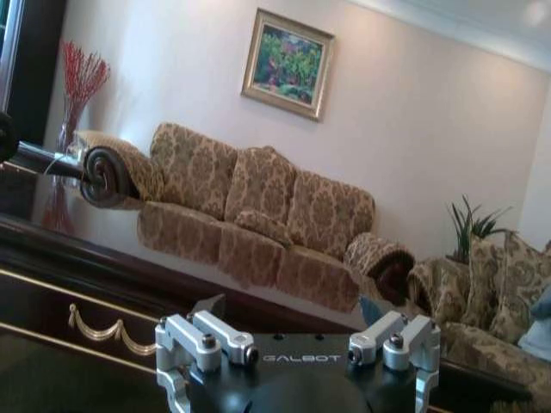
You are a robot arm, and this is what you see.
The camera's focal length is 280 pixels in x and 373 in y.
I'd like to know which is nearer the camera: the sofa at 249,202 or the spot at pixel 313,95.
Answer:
The sofa at 249,202.
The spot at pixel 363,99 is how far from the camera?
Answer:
~282.1 cm.
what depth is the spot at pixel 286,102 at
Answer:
~279.6 cm.
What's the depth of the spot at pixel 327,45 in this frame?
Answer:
~277.2 cm.
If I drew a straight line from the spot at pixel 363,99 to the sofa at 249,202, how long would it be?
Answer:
~142.1 cm.
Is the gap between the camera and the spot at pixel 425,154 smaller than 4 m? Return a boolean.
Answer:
True
